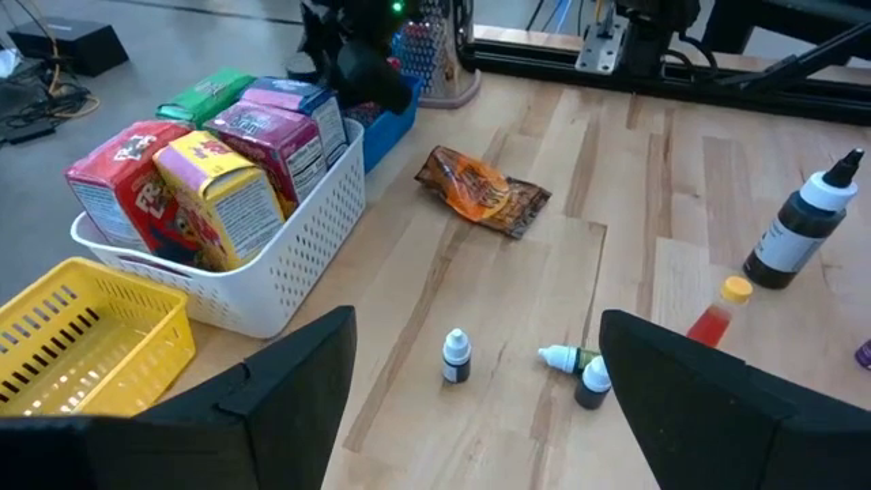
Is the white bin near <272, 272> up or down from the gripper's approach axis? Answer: down
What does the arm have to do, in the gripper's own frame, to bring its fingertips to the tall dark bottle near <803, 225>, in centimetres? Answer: right: 24.8, down: 3.4 and forward: 20.2
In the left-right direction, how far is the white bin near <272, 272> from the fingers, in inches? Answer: left: 4.9
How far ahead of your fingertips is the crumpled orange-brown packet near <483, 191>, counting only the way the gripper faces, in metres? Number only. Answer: 0.327
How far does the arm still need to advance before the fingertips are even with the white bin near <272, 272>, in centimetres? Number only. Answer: 18.0
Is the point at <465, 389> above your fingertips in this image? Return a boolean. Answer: False
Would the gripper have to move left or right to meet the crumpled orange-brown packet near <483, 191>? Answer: right
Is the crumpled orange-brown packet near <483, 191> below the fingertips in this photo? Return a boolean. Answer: False
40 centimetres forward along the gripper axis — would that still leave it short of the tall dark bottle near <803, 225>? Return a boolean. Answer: False
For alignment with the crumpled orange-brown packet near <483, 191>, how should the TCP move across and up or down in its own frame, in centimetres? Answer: right: 3.2 and down: 3.8
